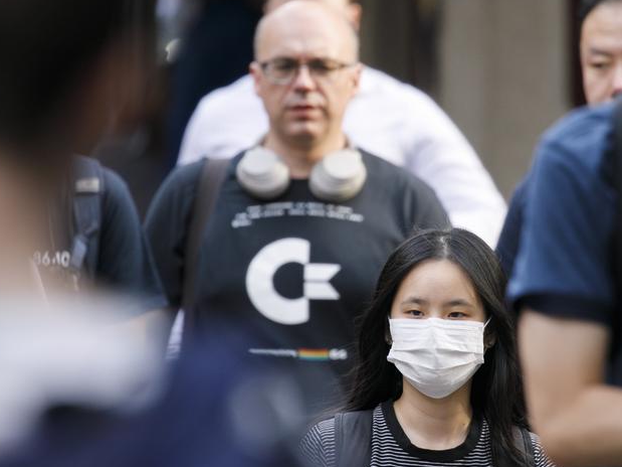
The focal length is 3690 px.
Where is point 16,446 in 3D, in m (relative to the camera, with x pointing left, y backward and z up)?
(0.21, -2.67, -0.15)

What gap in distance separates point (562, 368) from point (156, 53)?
244cm

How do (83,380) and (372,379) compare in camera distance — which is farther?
(372,379)

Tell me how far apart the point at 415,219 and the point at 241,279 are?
0.64 m

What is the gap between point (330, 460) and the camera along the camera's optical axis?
9.50m

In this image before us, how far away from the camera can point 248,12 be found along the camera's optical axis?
69.9 feet

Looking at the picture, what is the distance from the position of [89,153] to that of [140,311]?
293 inches

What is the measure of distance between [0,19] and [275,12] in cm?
962

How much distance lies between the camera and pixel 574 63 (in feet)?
65.6

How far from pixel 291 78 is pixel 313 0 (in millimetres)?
1510

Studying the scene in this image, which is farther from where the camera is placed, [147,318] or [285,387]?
[147,318]

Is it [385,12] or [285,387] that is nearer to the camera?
[285,387]

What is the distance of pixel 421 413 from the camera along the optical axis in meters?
9.79

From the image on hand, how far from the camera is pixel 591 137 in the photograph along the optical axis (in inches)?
224

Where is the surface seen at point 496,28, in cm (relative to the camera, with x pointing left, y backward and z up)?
(-102, -2030, 113)

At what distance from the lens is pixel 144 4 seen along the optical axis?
2.98 metres

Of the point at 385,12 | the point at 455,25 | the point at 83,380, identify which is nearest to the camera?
the point at 83,380

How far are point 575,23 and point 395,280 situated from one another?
32.0ft

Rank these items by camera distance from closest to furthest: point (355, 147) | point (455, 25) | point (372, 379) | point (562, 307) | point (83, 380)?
point (83, 380) → point (562, 307) → point (372, 379) → point (355, 147) → point (455, 25)

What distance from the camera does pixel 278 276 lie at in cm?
1129

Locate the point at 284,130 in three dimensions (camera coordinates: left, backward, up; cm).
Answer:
(8, -1186, 33)

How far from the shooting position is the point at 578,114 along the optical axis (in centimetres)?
589

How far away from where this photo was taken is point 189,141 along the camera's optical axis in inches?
535
